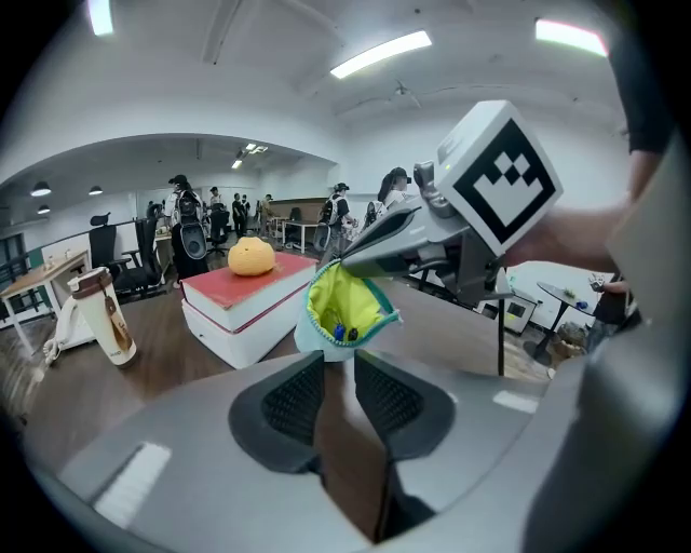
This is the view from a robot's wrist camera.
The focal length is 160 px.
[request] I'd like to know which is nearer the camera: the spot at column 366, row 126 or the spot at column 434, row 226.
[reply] the spot at column 434, row 226
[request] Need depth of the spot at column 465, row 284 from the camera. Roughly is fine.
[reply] 0.1 metres
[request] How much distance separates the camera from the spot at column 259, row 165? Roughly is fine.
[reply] 4.9 metres
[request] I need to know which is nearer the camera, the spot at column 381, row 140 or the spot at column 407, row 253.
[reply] the spot at column 407, row 253
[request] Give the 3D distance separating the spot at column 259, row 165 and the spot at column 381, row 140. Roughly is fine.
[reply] 4.6 metres
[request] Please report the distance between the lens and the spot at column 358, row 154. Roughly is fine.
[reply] 3.0 metres
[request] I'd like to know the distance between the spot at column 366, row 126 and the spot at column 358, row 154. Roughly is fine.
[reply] 0.6 metres
